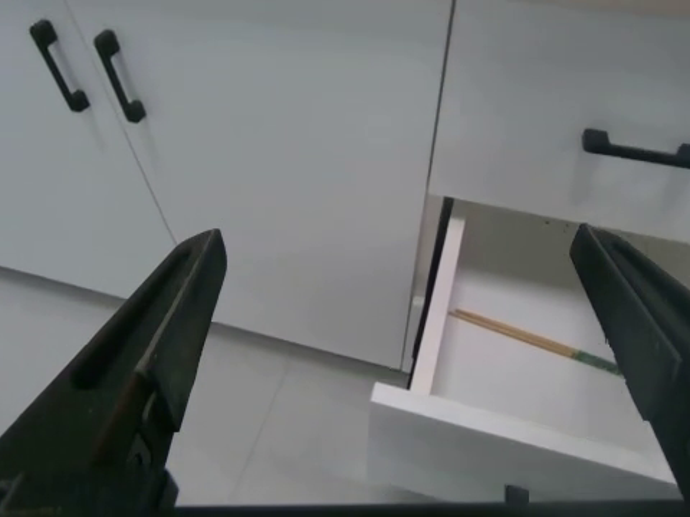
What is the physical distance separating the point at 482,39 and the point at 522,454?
1.057ft

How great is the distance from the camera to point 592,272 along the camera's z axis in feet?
0.375

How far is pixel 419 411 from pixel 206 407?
58.7 centimetres

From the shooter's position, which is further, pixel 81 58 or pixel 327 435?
pixel 327 435

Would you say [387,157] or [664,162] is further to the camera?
[387,157]

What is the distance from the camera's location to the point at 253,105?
1.547ft

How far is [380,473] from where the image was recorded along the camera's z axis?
462 millimetres

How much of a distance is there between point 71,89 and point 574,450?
1.972ft

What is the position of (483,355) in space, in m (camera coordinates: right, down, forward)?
(0.168, 0.118, 0.558)

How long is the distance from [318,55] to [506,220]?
1.320 feet

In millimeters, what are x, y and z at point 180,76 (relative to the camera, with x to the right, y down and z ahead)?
(-164, -180, 469)

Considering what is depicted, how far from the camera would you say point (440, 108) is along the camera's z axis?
41.8 cm

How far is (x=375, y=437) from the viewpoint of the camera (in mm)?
398

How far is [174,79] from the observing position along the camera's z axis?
1.554 feet

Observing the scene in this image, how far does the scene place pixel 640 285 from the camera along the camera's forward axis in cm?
9.8

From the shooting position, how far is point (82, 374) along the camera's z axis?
80 mm

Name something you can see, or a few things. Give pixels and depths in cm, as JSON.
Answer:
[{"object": "chopsticks", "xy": [526, 338], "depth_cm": 57.0}, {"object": "open drawer", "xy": [512, 424], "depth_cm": 33.7}, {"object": "black handle", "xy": [644, 148], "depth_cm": 38.5}]
